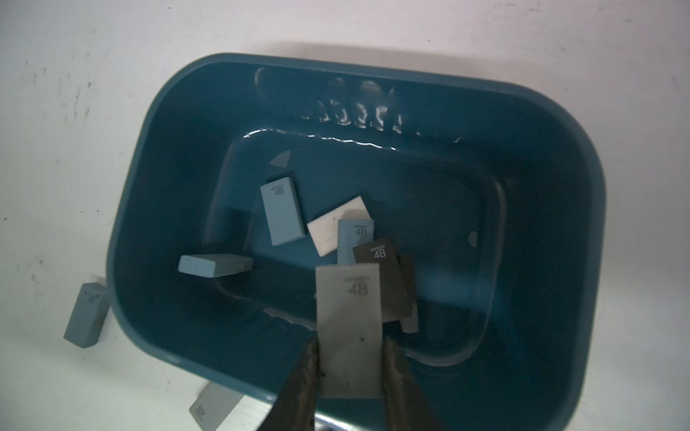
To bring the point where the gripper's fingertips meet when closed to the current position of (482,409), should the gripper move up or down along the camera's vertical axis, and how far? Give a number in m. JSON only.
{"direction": "down", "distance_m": 0.043}

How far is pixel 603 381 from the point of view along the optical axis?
15.2 centimetres

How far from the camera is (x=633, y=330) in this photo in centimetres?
15.2

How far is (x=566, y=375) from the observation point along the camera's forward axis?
10.3 centimetres

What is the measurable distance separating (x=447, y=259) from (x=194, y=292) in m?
0.186

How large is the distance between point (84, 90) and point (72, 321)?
21.0 cm

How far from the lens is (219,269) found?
0.157 m

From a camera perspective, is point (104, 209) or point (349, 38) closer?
point (349, 38)

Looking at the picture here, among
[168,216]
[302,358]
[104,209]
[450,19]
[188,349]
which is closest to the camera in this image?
[302,358]

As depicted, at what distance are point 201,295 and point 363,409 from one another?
13.7 cm

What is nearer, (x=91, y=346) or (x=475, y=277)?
(x=475, y=277)

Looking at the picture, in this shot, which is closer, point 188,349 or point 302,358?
point 302,358

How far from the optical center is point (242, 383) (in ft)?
0.396

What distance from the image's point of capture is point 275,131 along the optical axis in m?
0.201

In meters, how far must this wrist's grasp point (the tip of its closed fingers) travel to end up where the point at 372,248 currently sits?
0.064

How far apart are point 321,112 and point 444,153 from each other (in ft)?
0.307

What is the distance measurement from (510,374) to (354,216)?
0.401ft

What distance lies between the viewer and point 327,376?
8.6cm

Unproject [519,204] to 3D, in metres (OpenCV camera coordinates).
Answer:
(0.110, -0.006, 0.154)

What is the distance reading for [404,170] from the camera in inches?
7.19

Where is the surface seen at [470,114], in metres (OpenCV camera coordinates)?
(0.069, -0.052, 0.137)

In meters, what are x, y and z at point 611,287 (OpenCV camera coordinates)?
(0.172, 0.045, 0.157)

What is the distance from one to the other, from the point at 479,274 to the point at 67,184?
1.245 feet

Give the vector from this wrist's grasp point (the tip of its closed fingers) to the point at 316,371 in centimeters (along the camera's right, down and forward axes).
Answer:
(-1.1, 0.0, -1.2)

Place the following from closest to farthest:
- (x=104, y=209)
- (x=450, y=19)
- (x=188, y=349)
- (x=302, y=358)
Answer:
(x=302, y=358) < (x=188, y=349) < (x=450, y=19) < (x=104, y=209)

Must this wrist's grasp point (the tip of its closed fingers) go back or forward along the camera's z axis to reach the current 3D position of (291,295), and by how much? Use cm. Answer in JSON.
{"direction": "forward", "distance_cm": 9.1}

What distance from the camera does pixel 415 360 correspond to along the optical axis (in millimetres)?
165
